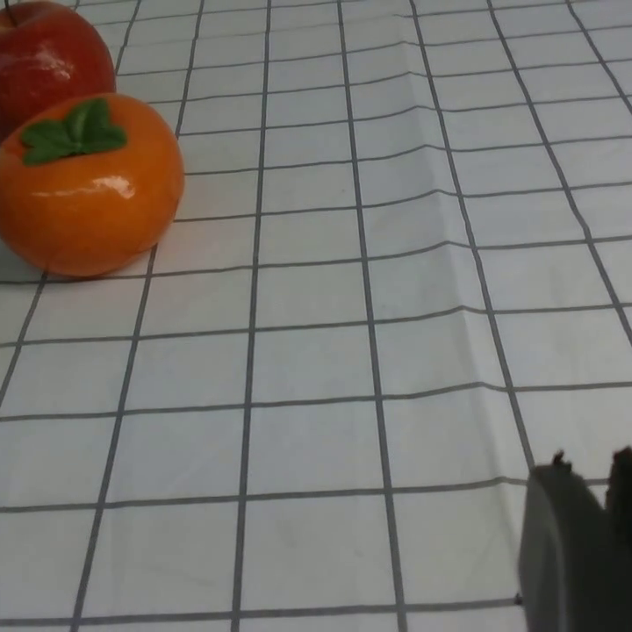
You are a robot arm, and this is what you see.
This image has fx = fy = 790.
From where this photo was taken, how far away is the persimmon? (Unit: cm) 31.4 centimetres
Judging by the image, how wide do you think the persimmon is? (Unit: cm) 8.4 centimetres
